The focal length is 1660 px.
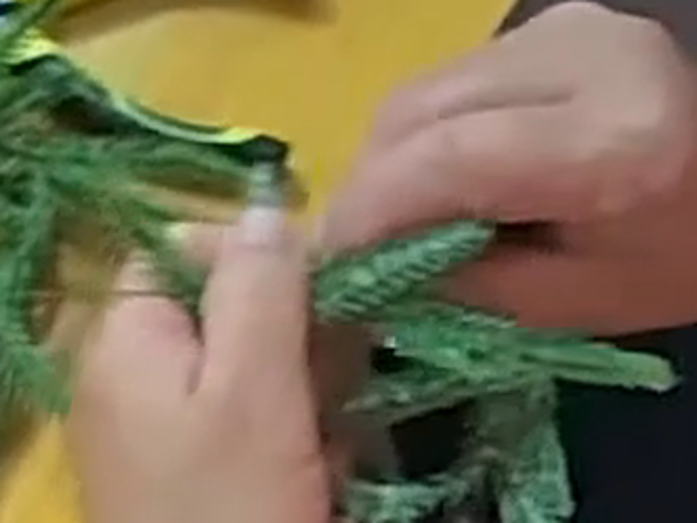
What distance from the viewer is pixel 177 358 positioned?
35.8 centimetres

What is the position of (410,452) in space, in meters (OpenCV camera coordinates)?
(0.014, 0.043, 0.380)

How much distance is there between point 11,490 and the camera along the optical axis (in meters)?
0.440

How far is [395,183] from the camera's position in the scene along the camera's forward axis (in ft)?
1.194

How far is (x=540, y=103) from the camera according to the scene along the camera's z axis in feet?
1.201

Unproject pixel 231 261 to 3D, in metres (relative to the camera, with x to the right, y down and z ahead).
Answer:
(-0.026, 0.000, 0.365)

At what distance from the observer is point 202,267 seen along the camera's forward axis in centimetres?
36.8

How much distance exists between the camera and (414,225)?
36.6 cm

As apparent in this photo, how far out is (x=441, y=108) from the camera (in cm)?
37.0

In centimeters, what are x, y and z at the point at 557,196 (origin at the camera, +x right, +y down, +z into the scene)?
(4.3, -1.4, 36.1)

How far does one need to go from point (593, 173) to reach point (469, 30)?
33.3 cm

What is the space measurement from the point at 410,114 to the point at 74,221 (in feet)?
0.410

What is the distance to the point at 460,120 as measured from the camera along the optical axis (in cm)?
36.6

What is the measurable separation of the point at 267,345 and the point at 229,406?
1.7 centimetres

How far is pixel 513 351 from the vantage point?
0.367m
